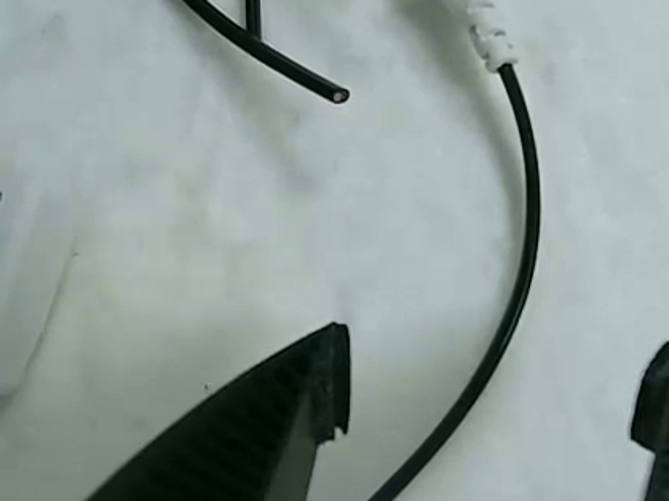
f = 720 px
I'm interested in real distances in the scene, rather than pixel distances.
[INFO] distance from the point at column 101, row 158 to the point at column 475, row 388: 10.8 cm
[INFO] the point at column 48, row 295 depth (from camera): 17.1 cm
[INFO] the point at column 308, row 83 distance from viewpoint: 15.2 cm
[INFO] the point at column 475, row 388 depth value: 15.7 cm
